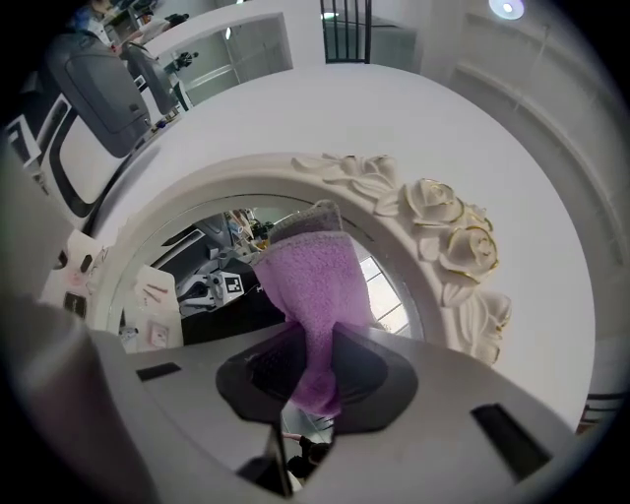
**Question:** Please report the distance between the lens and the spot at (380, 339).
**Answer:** 71 millimeters

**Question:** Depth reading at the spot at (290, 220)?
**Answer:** 108 millimeters

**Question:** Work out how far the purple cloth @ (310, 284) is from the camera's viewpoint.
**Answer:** 98 millimeters

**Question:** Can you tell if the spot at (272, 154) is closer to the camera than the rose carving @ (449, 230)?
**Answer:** no

